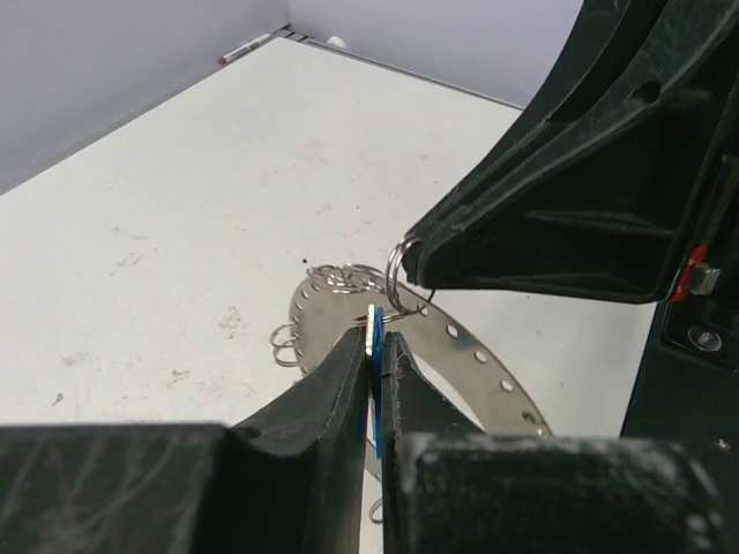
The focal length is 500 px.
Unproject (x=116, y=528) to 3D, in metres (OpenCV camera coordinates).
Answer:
(-0.015, 0.015, 0.030)

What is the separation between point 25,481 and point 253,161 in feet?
2.128

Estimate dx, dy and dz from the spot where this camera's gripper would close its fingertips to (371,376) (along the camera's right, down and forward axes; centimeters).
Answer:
(-0.2, 0.7, -2.3)

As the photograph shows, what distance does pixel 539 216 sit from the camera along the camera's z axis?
0.475ft

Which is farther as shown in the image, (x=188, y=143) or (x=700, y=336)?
(x=188, y=143)

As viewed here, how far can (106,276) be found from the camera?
0.517 meters

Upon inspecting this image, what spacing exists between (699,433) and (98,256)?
1.954 feet

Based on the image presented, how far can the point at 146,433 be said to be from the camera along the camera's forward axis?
0.034 meters

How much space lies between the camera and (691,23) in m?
0.129

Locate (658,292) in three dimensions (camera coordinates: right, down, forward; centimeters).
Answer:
(9.4, 0.5, 15.7)

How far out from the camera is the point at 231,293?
19.80 inches

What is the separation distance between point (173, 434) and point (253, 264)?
506 millimetres

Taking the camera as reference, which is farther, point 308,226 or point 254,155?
point 254,155

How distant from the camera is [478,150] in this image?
0.668 meters

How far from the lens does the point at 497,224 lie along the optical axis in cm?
14.4

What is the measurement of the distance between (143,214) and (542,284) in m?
0.533

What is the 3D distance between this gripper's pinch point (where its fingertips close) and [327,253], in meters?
0.394

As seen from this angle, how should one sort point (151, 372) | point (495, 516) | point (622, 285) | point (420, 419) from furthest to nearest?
point (151, 372), point (622, 285), point (420, 419), point (495, 516)

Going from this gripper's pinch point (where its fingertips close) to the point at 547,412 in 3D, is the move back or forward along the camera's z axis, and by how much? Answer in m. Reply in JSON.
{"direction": "forward", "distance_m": 0.266}

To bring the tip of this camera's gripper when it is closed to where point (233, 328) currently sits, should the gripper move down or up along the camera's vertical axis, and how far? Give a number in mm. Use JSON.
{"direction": "down", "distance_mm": 29}

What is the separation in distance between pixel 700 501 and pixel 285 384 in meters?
0.422

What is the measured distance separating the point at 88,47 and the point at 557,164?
0.726 meters

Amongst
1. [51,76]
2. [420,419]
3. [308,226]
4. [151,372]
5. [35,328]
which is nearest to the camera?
[420,419]

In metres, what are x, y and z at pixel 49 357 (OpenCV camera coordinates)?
(-0.284, 0.071, 0.454)

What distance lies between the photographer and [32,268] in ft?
1.723

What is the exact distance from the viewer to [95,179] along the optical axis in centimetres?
62.2

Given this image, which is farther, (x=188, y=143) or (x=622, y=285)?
(x=188, y=143)
